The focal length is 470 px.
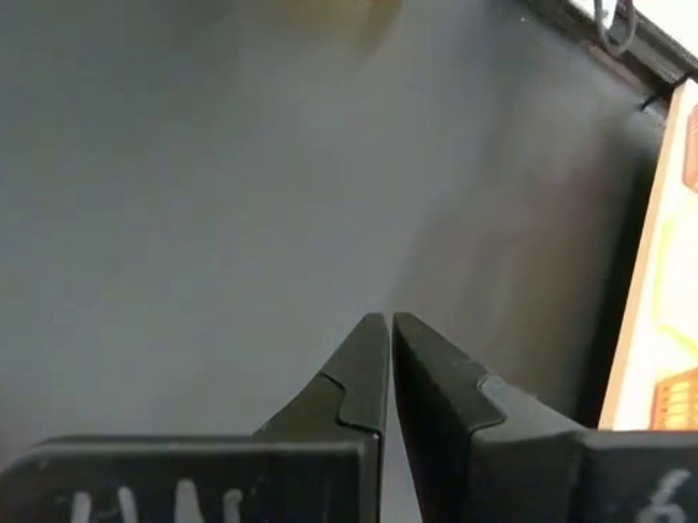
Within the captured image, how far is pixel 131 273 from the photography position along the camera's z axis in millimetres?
247

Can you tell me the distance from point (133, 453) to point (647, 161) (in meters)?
0.506

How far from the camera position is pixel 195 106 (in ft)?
0.949

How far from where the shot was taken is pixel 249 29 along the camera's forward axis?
322 mm

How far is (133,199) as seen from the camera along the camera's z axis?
259mm

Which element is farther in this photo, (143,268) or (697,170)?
(697,170)

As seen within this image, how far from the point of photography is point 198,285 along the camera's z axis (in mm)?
256

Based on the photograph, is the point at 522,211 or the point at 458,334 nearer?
the point at 458,334

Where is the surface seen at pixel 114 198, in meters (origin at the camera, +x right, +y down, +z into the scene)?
(-0.126, -0.034, 0.255)

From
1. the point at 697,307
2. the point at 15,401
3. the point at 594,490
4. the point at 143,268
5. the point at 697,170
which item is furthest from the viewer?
the point at 697,170

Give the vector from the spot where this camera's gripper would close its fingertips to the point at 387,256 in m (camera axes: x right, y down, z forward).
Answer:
(0.013, -0.022, 0.195)

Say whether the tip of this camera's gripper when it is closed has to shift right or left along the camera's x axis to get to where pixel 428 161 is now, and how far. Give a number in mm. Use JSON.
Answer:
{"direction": "right", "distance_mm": 45}

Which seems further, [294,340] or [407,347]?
[294,340]

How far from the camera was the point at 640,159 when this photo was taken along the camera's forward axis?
43.2cm

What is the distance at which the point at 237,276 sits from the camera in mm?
266

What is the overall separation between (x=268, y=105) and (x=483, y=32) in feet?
0.715

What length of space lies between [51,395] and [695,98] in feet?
1.722

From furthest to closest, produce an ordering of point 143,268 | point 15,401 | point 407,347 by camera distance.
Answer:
point 143,268
point 15,401
point 407,347

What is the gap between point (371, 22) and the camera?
36.4 centimetres

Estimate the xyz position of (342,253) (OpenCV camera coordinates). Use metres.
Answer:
(-0.004, -0.005, 0.293)

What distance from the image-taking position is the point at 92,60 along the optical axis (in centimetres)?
27.6

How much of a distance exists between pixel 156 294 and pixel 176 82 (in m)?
0.133

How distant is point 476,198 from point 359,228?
99mm

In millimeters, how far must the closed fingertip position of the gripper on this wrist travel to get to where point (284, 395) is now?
161

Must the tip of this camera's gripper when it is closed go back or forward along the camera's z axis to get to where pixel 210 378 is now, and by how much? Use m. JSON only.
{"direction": "forward", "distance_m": 0.135}

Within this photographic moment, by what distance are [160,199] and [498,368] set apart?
22.9 centimetres

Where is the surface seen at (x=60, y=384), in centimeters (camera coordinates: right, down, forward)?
(-13.3, 5.7, 22.0)
